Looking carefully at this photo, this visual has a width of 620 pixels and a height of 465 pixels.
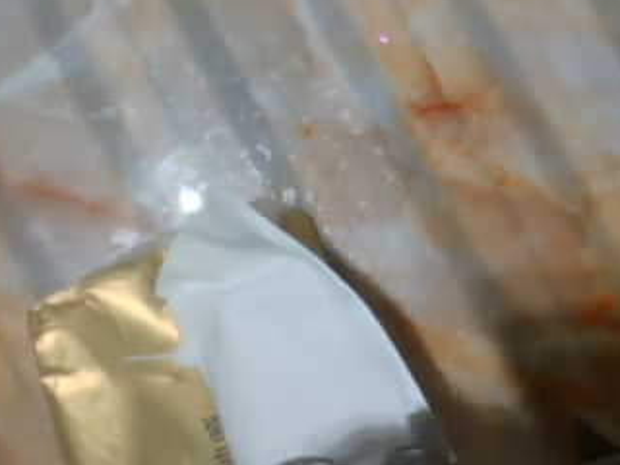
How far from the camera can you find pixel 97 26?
31.9cm

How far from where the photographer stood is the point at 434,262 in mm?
311

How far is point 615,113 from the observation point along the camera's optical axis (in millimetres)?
311

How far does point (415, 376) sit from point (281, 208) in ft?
0.25

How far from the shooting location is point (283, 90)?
12.44 inches

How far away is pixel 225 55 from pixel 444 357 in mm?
134

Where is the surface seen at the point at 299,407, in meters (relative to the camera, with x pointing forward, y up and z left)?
(0.241, -0.048, 0.003)

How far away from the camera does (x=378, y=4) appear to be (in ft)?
1.04

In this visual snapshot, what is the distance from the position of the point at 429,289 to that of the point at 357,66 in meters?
0.08

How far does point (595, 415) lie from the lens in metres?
0.31

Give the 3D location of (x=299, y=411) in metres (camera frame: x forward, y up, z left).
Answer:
(0.240, -0.049, 0.003)

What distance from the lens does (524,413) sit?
0.31 m

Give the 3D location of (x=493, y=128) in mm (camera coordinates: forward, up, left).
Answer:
(312, 37, -66)

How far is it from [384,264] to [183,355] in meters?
0.09

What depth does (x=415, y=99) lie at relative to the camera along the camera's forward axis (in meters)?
0.31

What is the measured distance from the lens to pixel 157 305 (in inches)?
10.39

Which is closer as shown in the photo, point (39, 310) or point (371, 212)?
point (39, 310)

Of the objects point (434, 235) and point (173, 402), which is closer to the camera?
point (173, 402)

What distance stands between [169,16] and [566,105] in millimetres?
147

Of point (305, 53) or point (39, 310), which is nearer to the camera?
point (39, 310)

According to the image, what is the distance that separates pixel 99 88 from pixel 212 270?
0.336 feet
